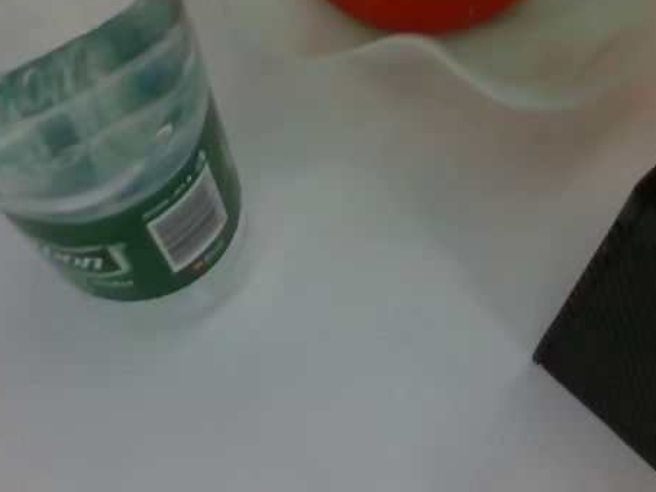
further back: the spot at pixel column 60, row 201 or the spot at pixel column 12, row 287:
spot at pixel column 12, row 287
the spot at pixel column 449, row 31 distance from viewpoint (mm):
297
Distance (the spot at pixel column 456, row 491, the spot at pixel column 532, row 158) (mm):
108
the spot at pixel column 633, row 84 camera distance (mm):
291
